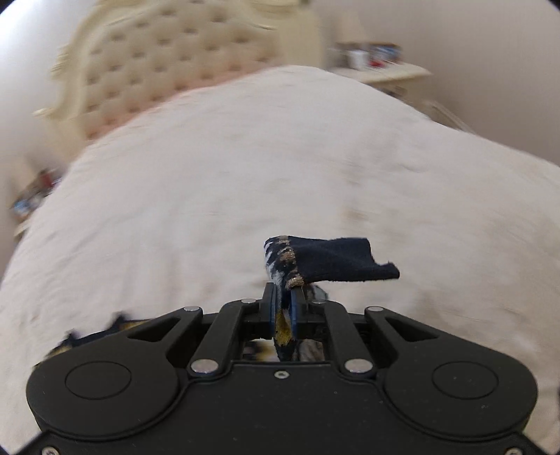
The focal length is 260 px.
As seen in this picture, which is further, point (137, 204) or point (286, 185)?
point (137, 204)

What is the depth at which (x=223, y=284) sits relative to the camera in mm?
397

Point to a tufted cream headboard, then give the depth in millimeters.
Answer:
(168,67), 1081 millimeters

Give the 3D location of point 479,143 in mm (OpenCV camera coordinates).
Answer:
(418, -184, 402)

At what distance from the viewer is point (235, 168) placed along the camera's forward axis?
0.635 meters

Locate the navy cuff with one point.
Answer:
(336, 259)

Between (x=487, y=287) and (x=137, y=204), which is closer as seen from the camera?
(x=487, y=287)

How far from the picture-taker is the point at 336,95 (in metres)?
0.765

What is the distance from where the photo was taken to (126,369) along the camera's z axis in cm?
5.0

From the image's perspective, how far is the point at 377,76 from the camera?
1.102 m

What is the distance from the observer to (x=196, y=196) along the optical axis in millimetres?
595

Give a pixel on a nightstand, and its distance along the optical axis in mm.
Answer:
[382,67], 1193 mm

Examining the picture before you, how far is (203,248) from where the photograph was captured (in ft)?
1.538

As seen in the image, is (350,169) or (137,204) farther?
(137,204)

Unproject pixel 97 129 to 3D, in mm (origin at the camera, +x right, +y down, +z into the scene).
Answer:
(-1042, -589, 1168)

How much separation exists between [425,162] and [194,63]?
4.032 feet

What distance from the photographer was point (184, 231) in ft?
1.700

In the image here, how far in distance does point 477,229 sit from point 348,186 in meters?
0.243

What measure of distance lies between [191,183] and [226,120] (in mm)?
335

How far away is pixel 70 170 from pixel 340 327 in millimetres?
1465
